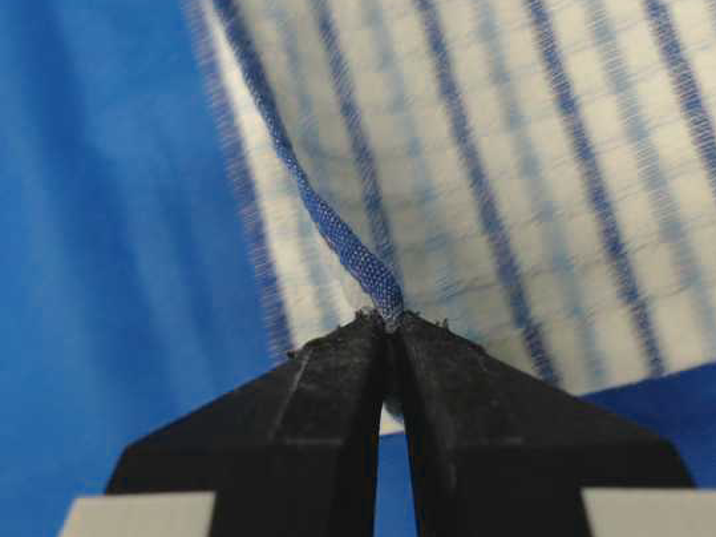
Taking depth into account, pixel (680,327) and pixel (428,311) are 60 millimetres apart.
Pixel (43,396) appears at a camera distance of 236 millimetres.
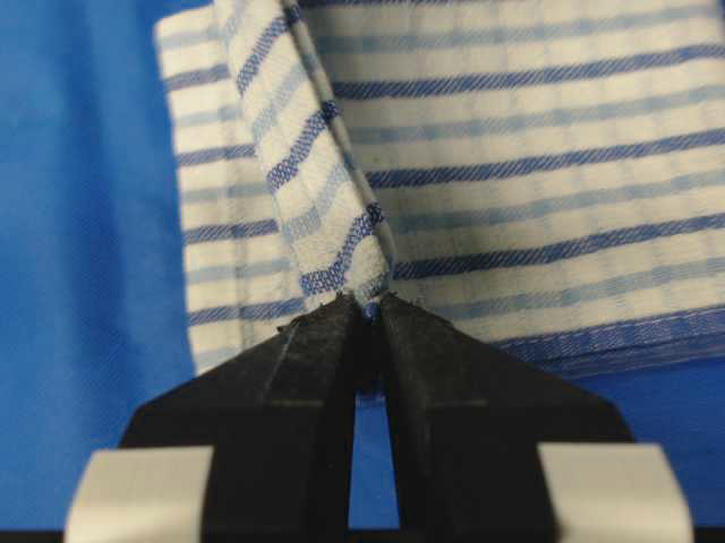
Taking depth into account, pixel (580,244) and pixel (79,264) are 148 millimetres apart.
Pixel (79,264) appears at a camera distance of 223 millimetres.
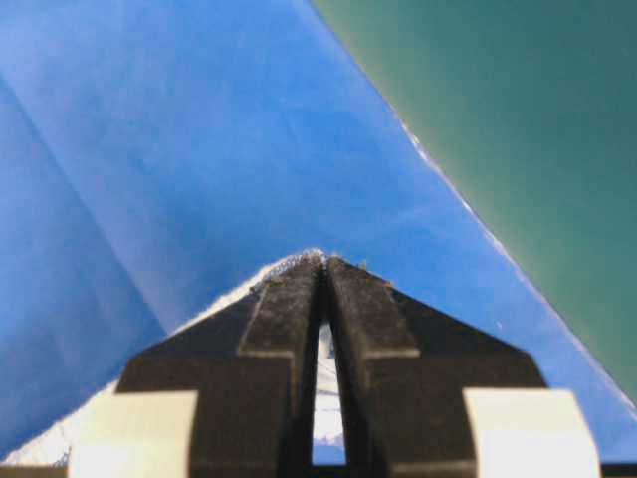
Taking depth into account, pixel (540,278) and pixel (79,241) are 242 millimetres apart.
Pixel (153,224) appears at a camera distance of 339 millimetres.
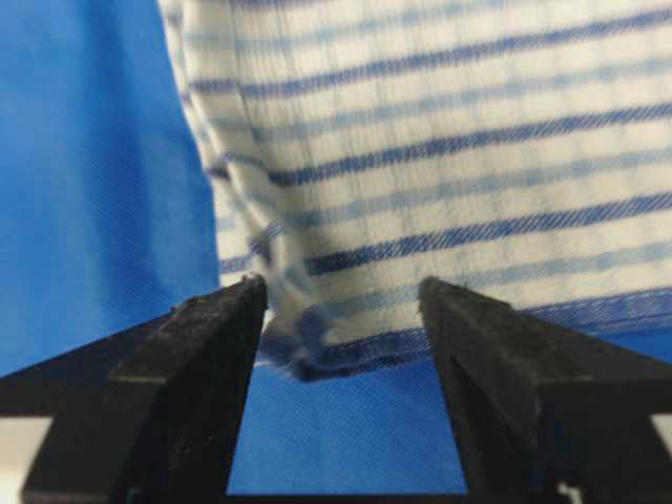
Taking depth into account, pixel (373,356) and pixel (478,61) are 91 millimetres apart.
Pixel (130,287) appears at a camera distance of 207 millimetres.
